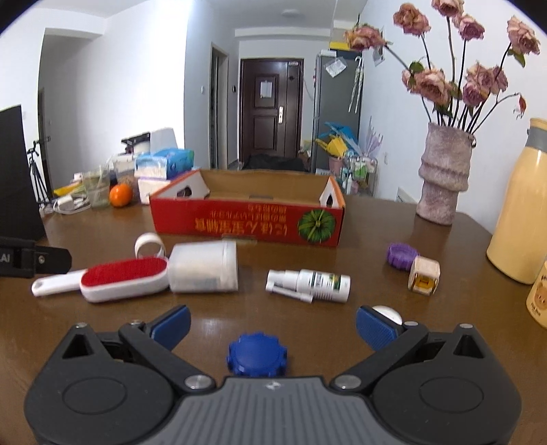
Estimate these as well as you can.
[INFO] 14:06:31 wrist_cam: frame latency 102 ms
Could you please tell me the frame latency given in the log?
The frame latency in the log is 102 ms.
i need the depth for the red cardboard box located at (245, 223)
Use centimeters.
39.7 cm.
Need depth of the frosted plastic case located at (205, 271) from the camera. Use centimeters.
28.2 cm.
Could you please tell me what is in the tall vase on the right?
Pink flowers
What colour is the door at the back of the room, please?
The door is dark brown.
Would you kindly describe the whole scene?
A brown tabletop holds an open red box and a scattering of small objects, including white, blue and purple ones. Black gripper parts show at the bottom edge, and a tall vase of pink flowers stands on the right. Behind the table is a room with white walls and a dark door.
